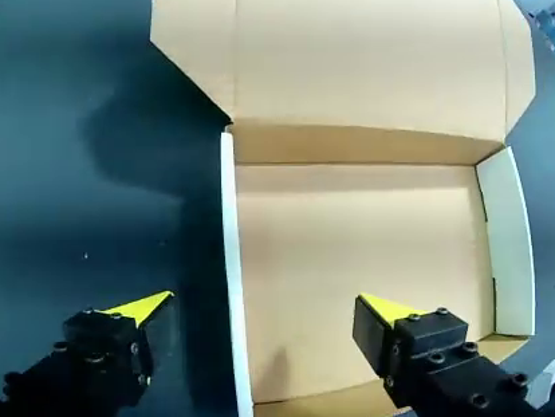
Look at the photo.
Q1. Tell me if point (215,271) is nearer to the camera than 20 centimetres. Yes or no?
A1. yes

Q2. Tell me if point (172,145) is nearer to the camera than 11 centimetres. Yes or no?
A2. no

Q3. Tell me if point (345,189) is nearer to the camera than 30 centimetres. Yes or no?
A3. yes

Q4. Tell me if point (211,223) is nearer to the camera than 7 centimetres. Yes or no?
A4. no

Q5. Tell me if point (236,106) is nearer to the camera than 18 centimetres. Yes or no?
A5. yes

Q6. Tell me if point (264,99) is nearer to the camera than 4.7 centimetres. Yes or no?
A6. no

